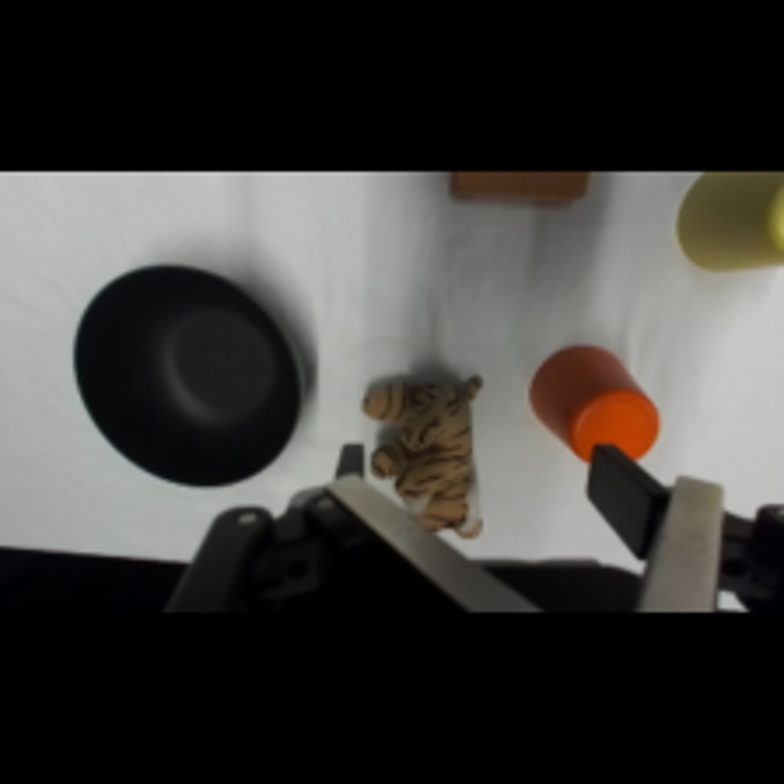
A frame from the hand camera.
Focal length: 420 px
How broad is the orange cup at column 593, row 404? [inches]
2 in
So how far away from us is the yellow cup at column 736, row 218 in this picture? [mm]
255 mm
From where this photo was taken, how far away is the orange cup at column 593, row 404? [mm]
272 mm
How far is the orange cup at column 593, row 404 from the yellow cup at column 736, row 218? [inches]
5 in
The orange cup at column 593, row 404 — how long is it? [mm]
91 mm
